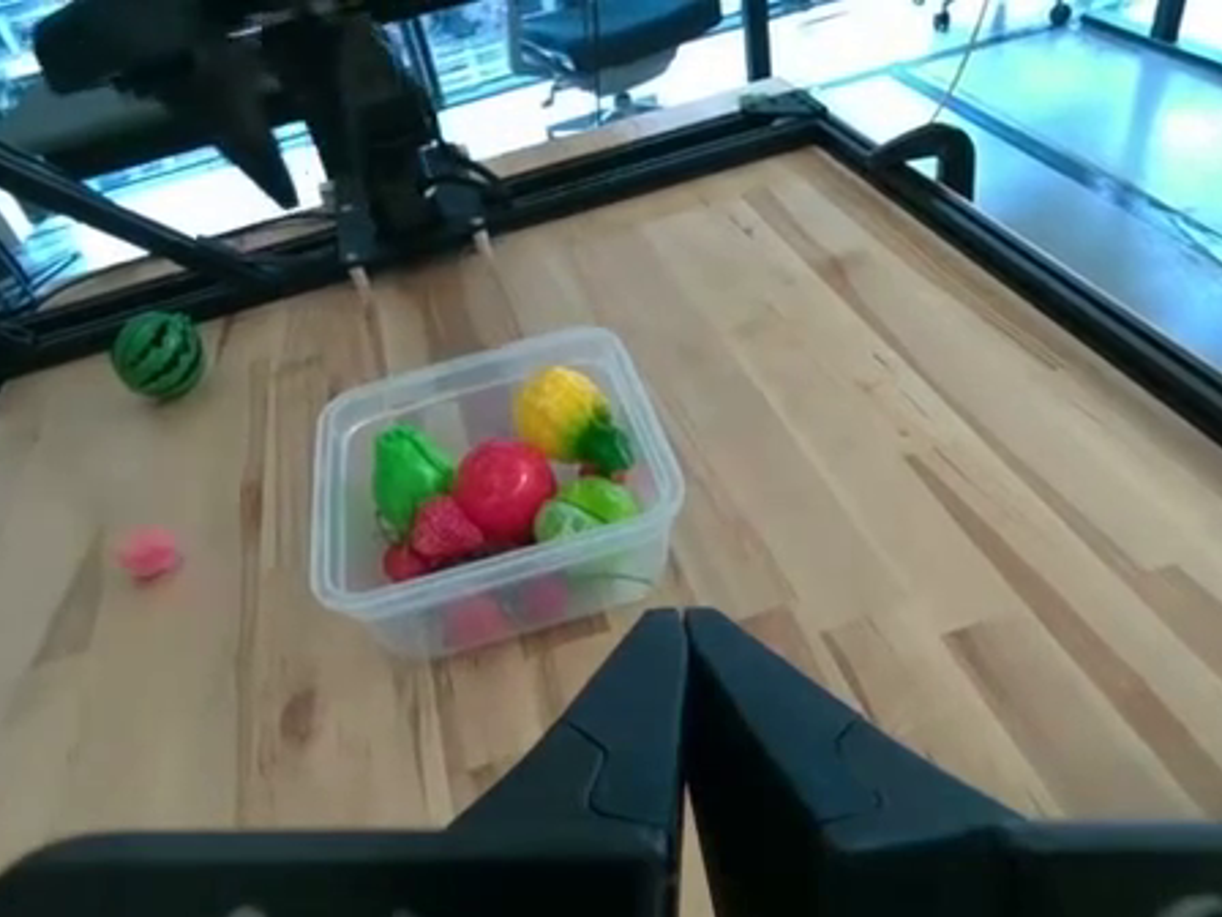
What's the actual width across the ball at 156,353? 2.4 inches.
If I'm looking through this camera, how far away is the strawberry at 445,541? 17.4 inches.
